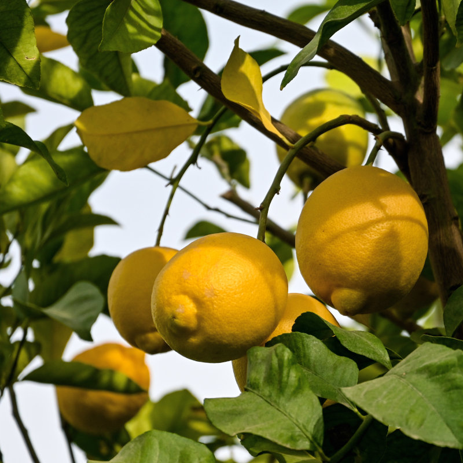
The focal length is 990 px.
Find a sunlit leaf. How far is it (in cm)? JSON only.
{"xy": [133, 131], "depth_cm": 61.1}
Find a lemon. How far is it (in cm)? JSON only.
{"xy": [362, 239], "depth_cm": 51.7}
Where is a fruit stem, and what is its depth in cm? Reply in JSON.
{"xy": [292, 157], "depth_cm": 54.5}
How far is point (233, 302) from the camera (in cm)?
49.5
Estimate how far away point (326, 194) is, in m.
0.530
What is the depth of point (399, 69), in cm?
61.7
